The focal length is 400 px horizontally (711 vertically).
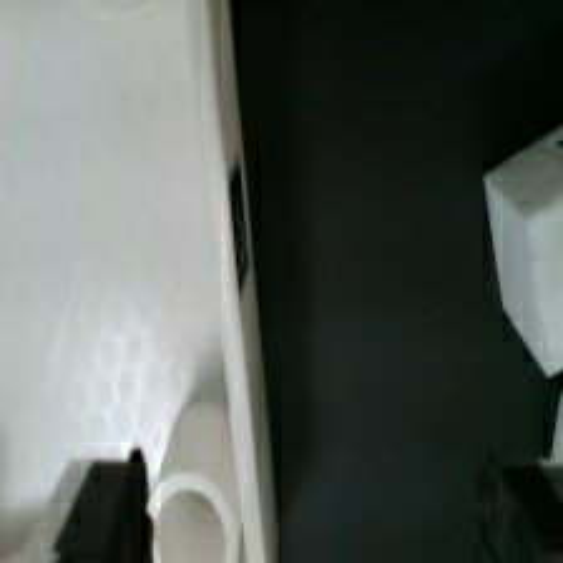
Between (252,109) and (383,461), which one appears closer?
(252,109)

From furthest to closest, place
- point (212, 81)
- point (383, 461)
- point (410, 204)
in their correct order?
1. point (383, 461)
2. point (410, 204)
3. point (212, 81)

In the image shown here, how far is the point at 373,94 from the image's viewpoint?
0.137m

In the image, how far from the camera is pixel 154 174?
5.62 inches

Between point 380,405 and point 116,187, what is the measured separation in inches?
4.40

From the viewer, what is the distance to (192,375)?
160mm

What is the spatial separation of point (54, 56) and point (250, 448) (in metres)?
0.101

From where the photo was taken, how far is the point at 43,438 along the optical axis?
17.1 centimetres

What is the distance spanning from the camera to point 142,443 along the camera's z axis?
6.63 inches

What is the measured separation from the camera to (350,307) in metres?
0.153

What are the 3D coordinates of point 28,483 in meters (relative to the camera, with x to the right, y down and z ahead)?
(-0.114, 0.052, 0.176)

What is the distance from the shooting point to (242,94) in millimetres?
139

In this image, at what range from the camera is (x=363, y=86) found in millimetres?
136

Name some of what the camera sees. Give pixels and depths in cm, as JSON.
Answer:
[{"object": "panel", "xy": [101, 252], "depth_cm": 15.2}]

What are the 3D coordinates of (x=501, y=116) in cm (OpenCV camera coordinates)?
(7.4, -3.1, 13.6)

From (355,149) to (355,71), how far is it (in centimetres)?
1.5

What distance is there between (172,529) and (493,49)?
5.98 inches

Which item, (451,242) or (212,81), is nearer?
(212,81)
